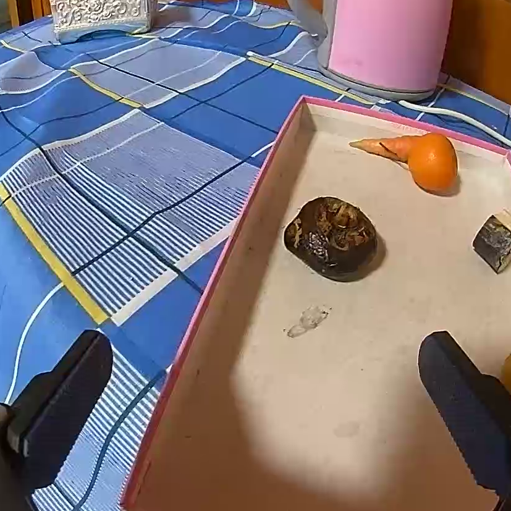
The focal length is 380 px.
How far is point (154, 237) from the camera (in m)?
0.21
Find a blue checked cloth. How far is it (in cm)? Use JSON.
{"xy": [70, 137], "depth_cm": 29.1}
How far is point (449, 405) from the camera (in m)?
0.08
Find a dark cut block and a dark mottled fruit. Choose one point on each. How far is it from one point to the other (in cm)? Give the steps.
Dark cut block: at (500, 237), depth ≈ 19.4 cm
Dark mottled fruit: at (332, 237), depth ≈ 19.0 cm
Gap in the image plane ≈ 10.6 cm
Depth gap = 19.4 − 19.0 = 0.4 cm
Total distance = √(gap in the image plane² + depth gap²) = √(10.6² + 0.4²) = 10.6 cm
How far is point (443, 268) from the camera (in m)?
0.21
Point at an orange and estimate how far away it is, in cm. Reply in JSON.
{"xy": [433, 160], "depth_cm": 24.4}
